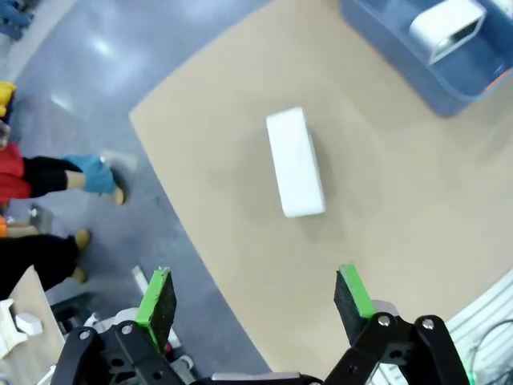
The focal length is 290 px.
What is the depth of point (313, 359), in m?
0.38
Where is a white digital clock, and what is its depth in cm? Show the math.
Position in the image: (294, 163)
Edges: (285, 111), (305, 215)
Apparent size = √((305 − 285)² + (215 − 111)²) = 106 px
Physical size ≈ 13.2 cm
Distance from the camera = focal length × physical size / apparent size = 290 × 13.2 / 106 = 36.1 cm
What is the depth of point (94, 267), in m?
1.64
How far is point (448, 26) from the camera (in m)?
0.28
